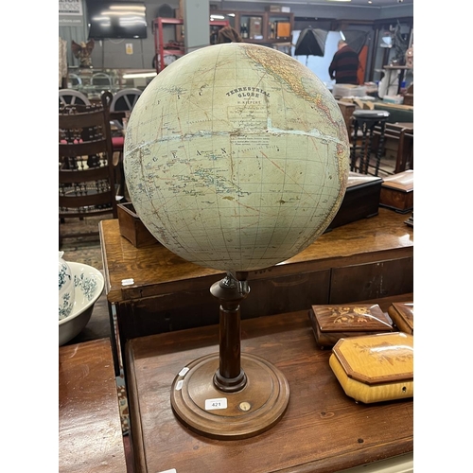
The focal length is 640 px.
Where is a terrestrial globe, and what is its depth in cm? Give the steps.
Location: (235, 201)
Edges: (229, 437), (240, 43)
Size in pixels = √((240 - 229)² + (437 - 43)²) = 394 px
True size ≈ 57.6 cm
Depth = focal length × true size / size in pixels = 640 × 57.6 / 394 = 93.6 cm
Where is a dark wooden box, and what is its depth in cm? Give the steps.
Location: (347, 322)
Edges: (312, 324), (390, 318)
Size in pixels = √((390 - 312)² + (324 - 318)²) = 78 px
True size ≈ 15.8 cm
Depth = focal length × true size / size in pixels = 640 × 15.8 / 78 = 129.6 cm
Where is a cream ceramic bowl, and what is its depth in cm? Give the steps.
Location: (81, 301)
Edges: (66, 342), (91, 266)
Size in pixels = √((91 - 66)² + (342 - 266)²) = 80 px
True size ≈ 17.0 cm
Depth = focal length × true size / size in pixels = 640 × 17.0 / 80 = 136.0 cm
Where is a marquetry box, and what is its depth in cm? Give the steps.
Location: (375, 366)
Edges: (329, 364), (412, 368)
Size in pixels = √((412 - 329)² + (368 - 364)²) = 83 px
True size ≈ 15.1 cm
Depth = focal length × true size / size in pixels = 640 × 15.1 / 83 = 116.4 cm
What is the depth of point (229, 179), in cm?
90.6
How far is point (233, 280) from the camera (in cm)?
111.5
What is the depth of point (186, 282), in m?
1.305
